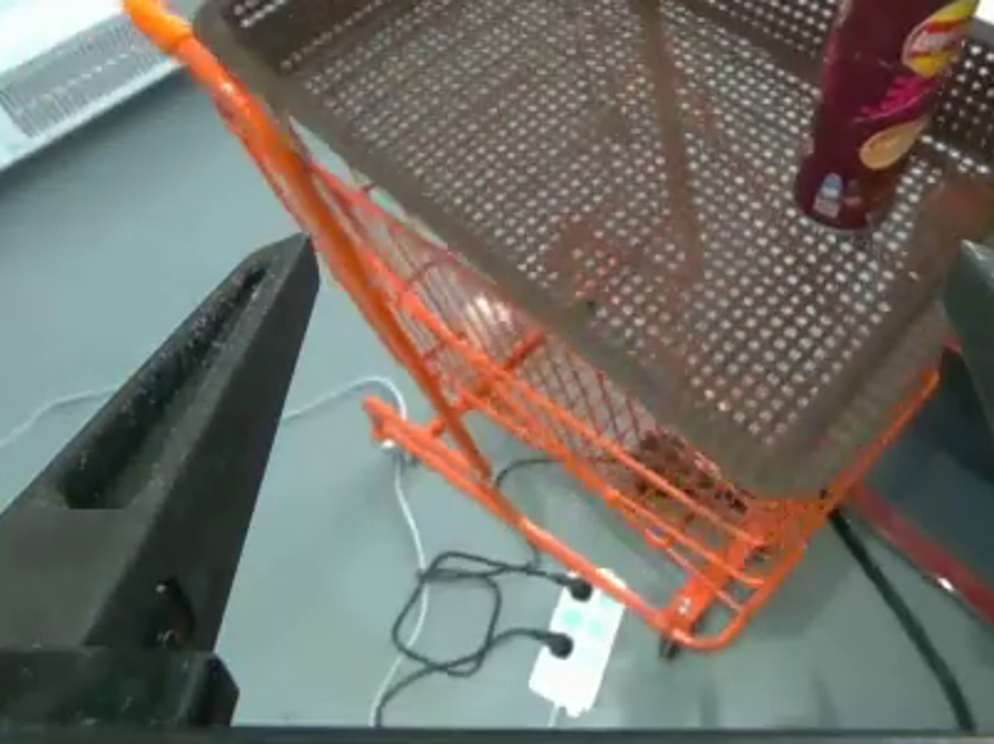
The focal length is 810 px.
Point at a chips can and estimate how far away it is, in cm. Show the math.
Position in the image: (893, 58)
Edges: (829, 37), (941, 86)
Span in pixels = √((941 − 829)² + (86 − 37)²) = 122 px
Real span ≈ 6.5 cm
Distance from the camera = focal length × real span ÷ span in pixels = 810 × 6.5 ÷ 122 = 43.2 cm
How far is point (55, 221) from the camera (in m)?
1.62
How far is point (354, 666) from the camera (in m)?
1.13
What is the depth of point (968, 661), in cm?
104.8
